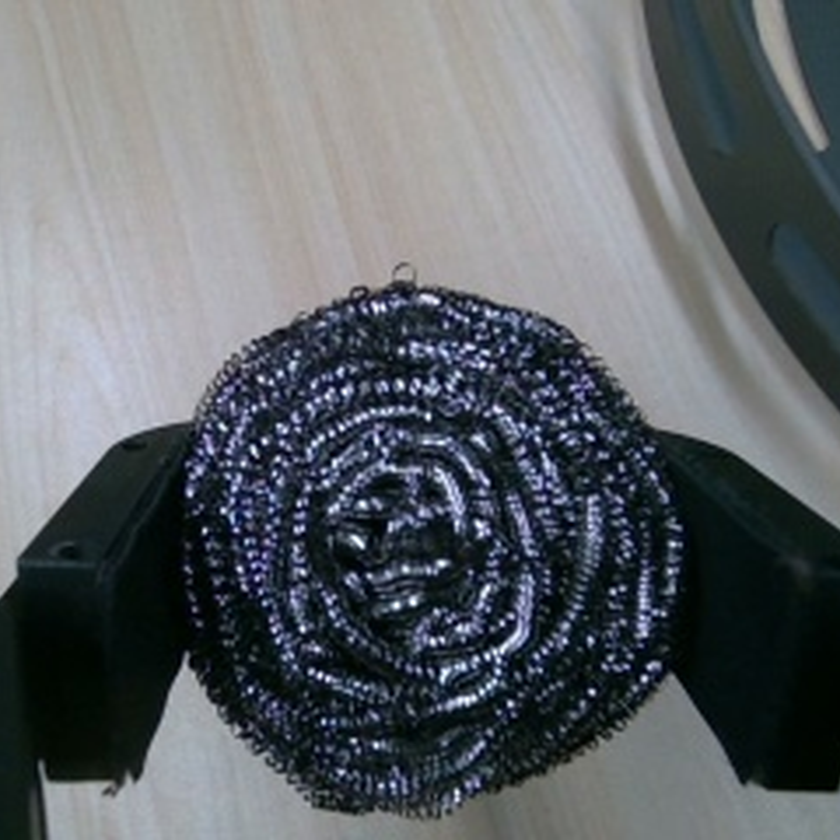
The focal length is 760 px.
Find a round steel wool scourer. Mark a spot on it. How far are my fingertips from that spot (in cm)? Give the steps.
Where the fingertips would meet: pixel (398, 463), depth ≈ 11.2 cm
Round steel wool scourer: pixel (435, 540), depth ≈ 7.9 cm
Ahead = object depth − fingertip depth = 7.9 − 11.2 = -3.3 cm
Right of the fingertips ≈ 0.1 cm
Down from the fingertips ≈ 0.6 cm
Total distance = √(ahead² + right² + down²) = √((-3.3)² + 0.1² + 0.6²) = 3.4 cm
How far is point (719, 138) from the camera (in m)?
0.179
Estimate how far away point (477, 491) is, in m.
0.079
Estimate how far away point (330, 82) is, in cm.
20.7
